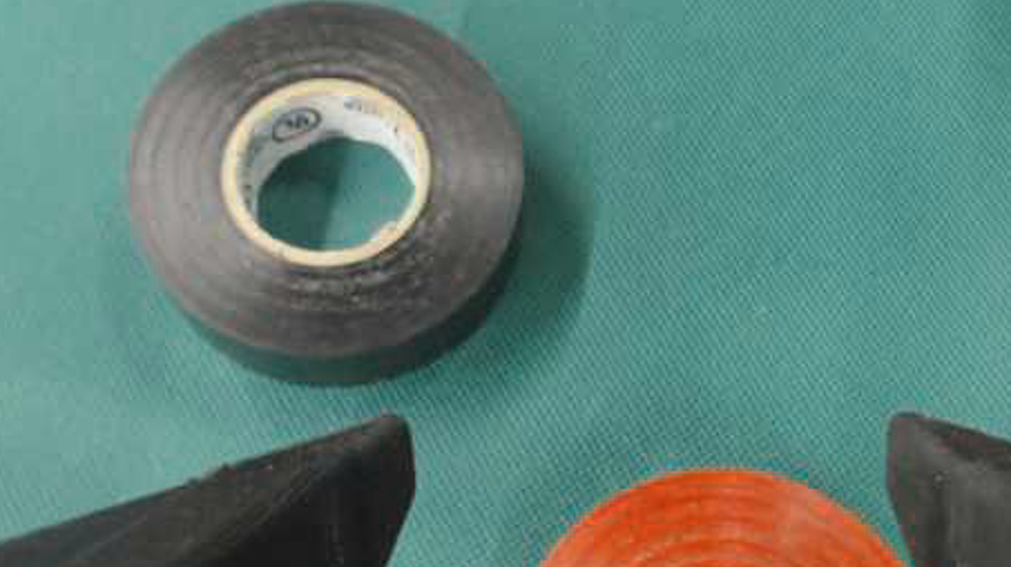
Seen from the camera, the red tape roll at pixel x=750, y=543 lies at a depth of 10 inches.
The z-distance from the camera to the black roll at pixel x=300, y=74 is 10 inches.
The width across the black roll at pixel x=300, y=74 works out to 3 inches.
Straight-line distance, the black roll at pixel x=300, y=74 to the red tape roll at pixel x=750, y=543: 5 inches.
